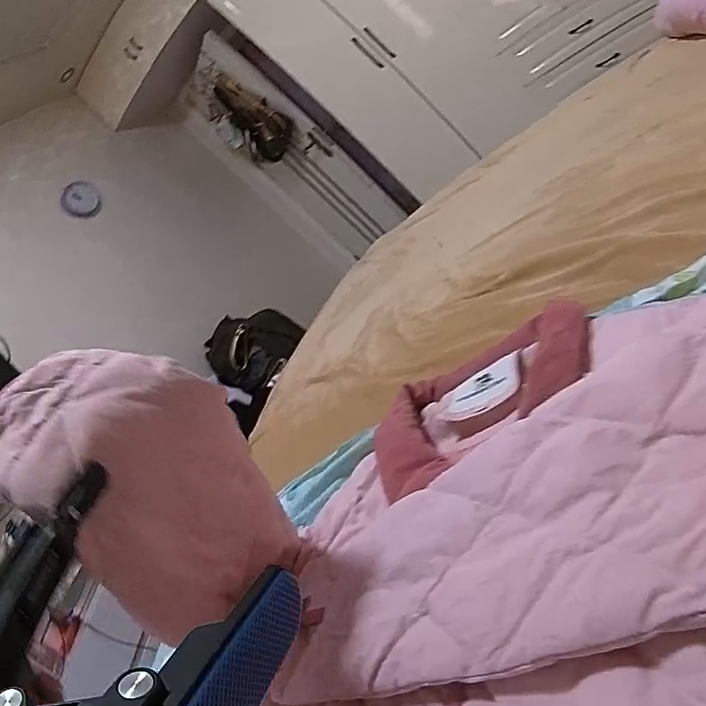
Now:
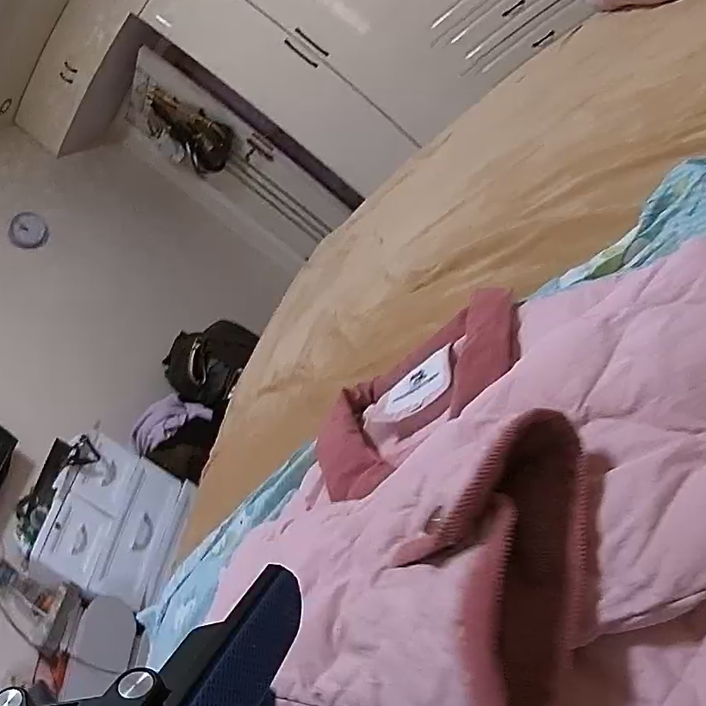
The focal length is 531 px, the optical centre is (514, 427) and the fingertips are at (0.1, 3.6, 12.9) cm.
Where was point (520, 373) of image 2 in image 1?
[594, 383]
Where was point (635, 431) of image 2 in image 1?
out of view
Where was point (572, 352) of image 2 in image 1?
[653, 368]
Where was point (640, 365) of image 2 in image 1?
out of view
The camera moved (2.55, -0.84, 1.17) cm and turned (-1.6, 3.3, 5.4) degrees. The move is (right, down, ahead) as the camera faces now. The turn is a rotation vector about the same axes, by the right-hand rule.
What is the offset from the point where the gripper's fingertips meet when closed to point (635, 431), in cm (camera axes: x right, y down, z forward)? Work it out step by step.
Same point in image 1: out of view, so can't triangulate
Depth ~ 24.3 cm
Right of the camera ~ 5.7 cm
Down from the camera ~ 0.2 cm
Offset = (right, down, depth) - fingertips = (5.7, 0.2, 24.3) - (0.1, 3.6, 12.9) = (5.6, -3.4, 11.4) cm
Would closing now pinch that exact spot? no
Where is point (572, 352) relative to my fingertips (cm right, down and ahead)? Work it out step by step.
Same point in image 1: (653, 368)
Lens distortion: small
Corrected for the turn = (653, 368) rotated by (1.6, -3.3, -5.4) degrees = (615, 343)
Disparity in x = 615 - 572 = 43 px
Pixels from centre = 615 - 514 = 101 px
Depth = (focal length * move right - pixels from centre * move ahead) / disparity = (531 * 2.55 - 101 * 1.17) / 43 = (1354.05 - 118.17) / 43 = 1235.88 / 43 = 28.7 cm
Right of the camera = (x - centre x) * depth / focal length = (572 - 514) * 28.7 / 531 = 3.1 cm
Down from the camera = (y - centre y) * depth / focal length = (352 - 427) * 28.7 / 531 = -4.1 cm
Offset = (right, down, depth) - fingertips = (3.1, -4.1, 28.7) - (0.1, 3.6, 12.9) = (3.0, -7.7, 15.8) cm
Would closing now pinch that exact spot? no
